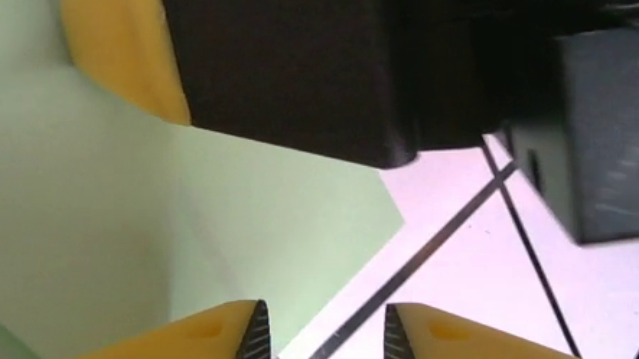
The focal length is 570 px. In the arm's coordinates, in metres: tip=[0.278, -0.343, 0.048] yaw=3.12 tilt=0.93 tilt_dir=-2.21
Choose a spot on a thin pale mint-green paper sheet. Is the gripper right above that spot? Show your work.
Thin pale mint-green paper sheet: pixel (93, 221)
Where the gripper would land: (214, 312)
Offset right in the picture ≈ -0.027 m
Offset up in the picture ≈ 0.018 m
Picture right, in the arm's axes = (cos(yaw), sin(yaw)) = (cos(3.12), sin(3.12)) = (-1.000, 0.022)
Picture up, in the arm's axes = (-sin(yaw), cos(yaw)) = (-0.022, -1.000)
Move = offset right × picture right + offset up × picture up = -0.027 × (-1.000, 0.022) + 0.018 × (-0.022, -1.000) = (0.027, -0.019) m
Target = tip + move = (0.278, -0.343) + (0.027, -0.019) = (0.305, -0.362) m
Distance to move = √(0.027² + (-0.019)²) = 0.033 m
Lined up (within 0.02 m)? 0.033 ≥ 0.02, so no
